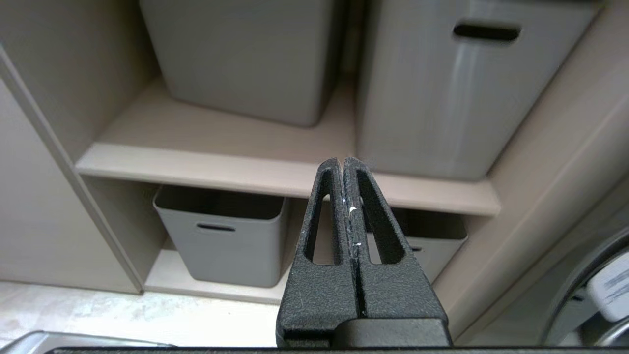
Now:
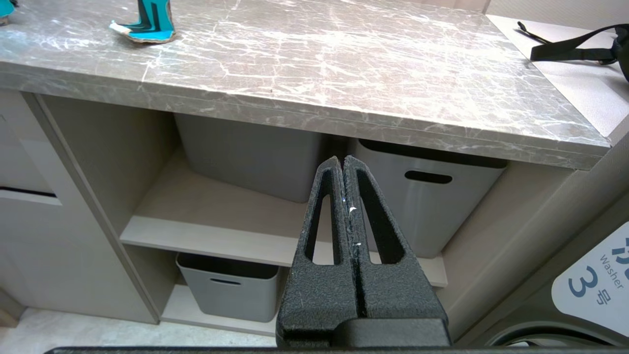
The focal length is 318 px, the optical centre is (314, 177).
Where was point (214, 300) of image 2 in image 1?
[205, 259]
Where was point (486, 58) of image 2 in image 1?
out of view
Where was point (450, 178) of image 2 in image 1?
[516, 32]
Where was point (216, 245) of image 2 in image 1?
[201, 172]
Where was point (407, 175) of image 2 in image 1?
[456, 31]
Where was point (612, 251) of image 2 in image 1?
out of view
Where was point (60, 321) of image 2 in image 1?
[24, 294]
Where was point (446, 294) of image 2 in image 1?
[498, 226]
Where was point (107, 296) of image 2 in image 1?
[75, 256]
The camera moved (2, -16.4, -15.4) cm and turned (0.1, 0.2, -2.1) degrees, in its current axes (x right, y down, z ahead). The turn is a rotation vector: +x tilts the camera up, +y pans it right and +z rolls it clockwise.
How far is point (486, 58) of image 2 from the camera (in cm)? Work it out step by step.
Match in image 1: out of view, so can't triangulate
Depth ≈ 51.0 cm
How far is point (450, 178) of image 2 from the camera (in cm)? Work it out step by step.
Match in image 1: (516, 32)
Lens distortion: small
Without the rotation = (516, 32) rotated by (-0.1, -0.2, 2.1) degrees = (519, 40)
Disparity in y = 40 - 178 = -138 px
Pixels from centre = 40 - 177 = -137 px
Depth = (focal length × move down - pixels from centre × move ahead) / disparity = (318 × (-16.4) - (-137) × (-15.4)) / (-138) = (-5215.2 - 2109.8) / (-138) = -7325 / (-138) = 53.1 cm
